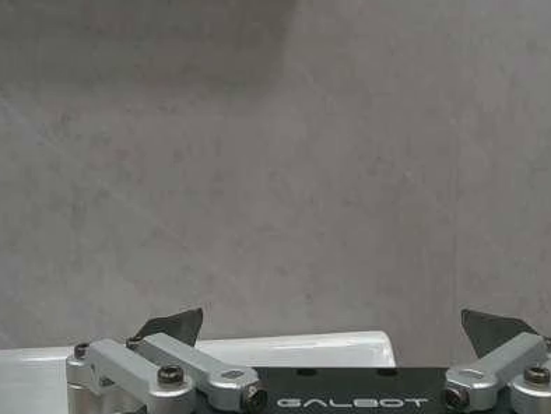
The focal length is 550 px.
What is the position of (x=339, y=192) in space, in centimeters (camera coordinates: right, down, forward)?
(6.4, -1.5, 55.3)

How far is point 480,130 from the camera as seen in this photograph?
0.563 metres

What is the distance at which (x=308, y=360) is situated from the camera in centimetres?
54.4

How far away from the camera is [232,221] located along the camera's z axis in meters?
0.543

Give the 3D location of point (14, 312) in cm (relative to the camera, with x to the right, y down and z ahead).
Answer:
(-24.5, 9.9, 52.9)

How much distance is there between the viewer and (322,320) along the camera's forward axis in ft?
1.863

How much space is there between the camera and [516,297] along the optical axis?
59.4 cm

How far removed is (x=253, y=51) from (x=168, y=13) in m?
0.085

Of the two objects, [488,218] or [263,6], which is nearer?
[263,6]

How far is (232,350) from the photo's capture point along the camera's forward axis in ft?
1.771

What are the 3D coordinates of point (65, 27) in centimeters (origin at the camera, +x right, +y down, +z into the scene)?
(-19.1, -16.3, 50.1)

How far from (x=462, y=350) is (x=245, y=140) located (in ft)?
1.077

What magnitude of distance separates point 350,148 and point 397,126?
0.180 ft

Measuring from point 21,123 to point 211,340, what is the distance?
272mm

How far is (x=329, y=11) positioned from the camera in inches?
20.77

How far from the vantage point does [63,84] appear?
19.98 inches

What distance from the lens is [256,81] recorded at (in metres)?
0.528

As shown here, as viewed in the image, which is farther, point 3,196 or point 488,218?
point 488,218

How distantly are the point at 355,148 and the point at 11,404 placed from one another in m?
0.402

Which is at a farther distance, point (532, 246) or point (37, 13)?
point (532, 246)

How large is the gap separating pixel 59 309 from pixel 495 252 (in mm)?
450
